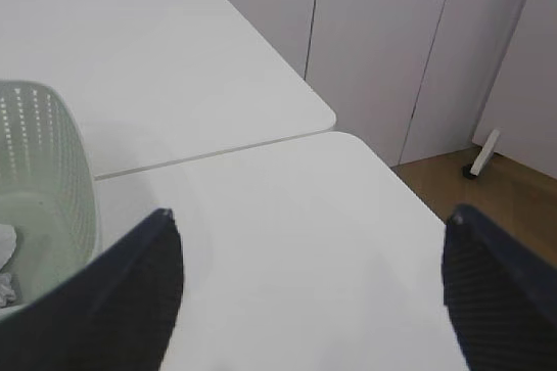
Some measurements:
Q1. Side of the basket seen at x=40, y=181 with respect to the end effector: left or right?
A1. left

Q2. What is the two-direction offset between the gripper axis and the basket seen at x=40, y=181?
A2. left by 8.1 inches, then down by 5.4 inches

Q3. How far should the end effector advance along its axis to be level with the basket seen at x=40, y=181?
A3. around 9.5 inches

